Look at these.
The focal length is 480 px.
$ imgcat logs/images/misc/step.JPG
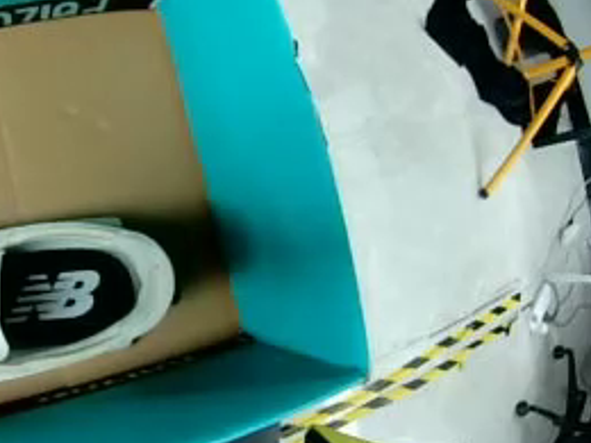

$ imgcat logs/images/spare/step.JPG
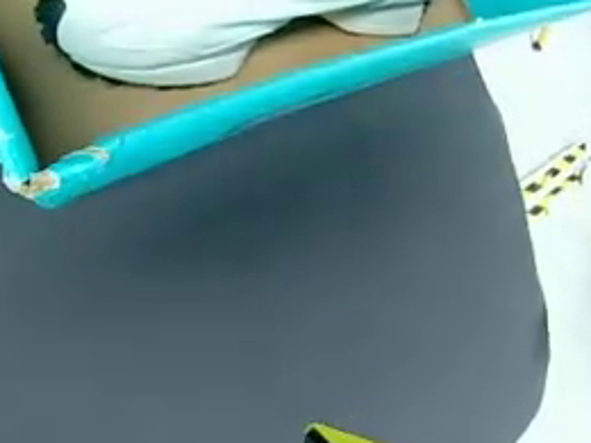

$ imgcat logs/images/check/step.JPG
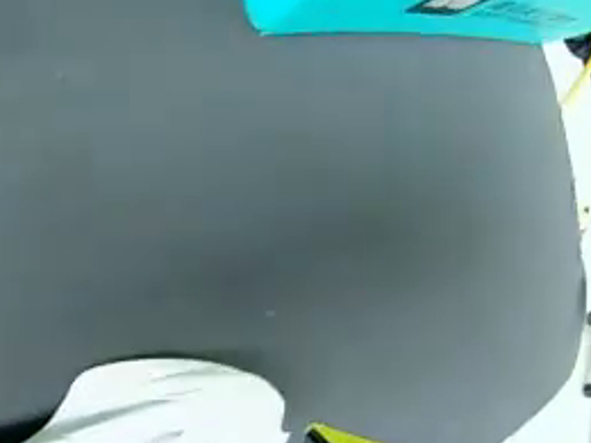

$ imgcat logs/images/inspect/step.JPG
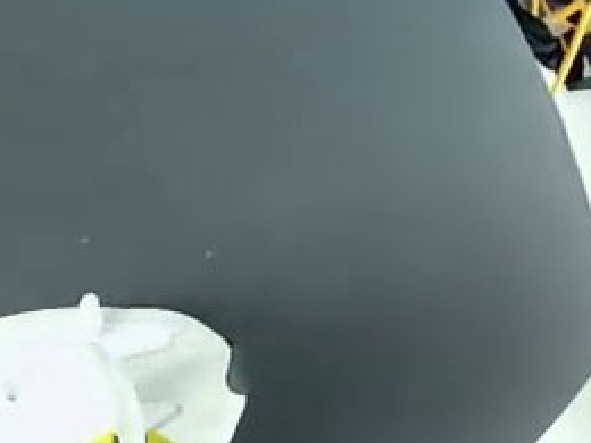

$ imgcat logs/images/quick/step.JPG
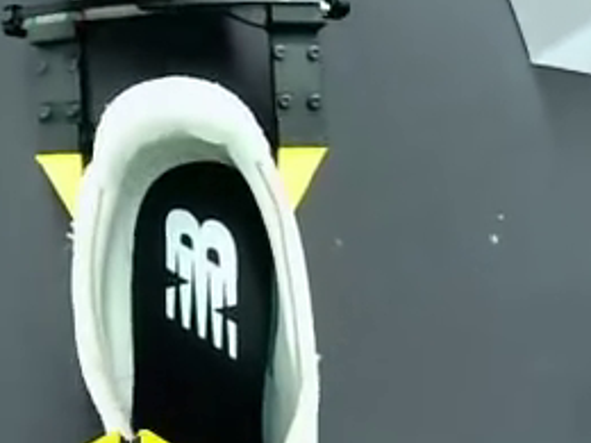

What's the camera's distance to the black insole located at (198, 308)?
Somewhere near 0.2 meters.
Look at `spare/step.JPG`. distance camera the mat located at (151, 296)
The depth is 0.3 meters.
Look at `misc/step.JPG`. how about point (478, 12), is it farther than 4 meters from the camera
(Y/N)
N
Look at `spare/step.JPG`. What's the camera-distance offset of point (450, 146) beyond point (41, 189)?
I'd say 0.3 meters.
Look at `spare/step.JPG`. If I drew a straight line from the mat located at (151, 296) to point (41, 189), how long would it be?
0.2 meters
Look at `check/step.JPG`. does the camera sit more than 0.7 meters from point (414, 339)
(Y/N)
N
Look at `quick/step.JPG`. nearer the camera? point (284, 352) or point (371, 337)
That would be point (284, 352).
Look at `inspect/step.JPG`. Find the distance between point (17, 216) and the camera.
0.2 meters from the camera.
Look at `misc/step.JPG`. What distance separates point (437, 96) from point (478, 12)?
Around 0.6 meters.
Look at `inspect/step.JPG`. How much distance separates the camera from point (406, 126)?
Somewhere near 0.3 meters.
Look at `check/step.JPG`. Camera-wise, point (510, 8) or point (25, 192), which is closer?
Point (25, 192).
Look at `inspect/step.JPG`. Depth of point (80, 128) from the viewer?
About 0.2 meters.
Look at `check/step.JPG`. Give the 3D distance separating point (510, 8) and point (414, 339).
Looks like 0.3 meters.
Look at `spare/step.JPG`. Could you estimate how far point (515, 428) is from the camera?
It's roughly 0.5 meters from the lens.
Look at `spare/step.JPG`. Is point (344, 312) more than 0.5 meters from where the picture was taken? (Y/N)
N
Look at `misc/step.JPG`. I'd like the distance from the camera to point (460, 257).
It's about 1.7 meters away.
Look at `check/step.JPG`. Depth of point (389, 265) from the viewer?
0.4 meters from the camera.
